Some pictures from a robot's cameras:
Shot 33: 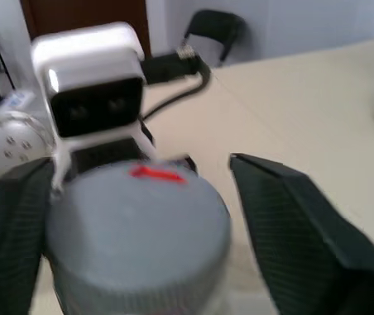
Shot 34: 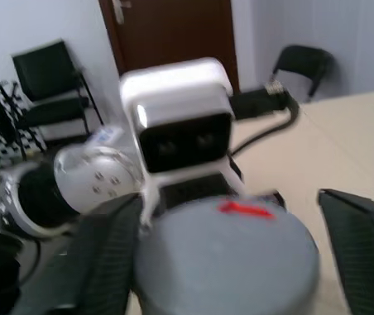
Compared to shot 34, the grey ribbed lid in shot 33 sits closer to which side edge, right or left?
left
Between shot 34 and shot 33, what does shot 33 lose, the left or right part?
left
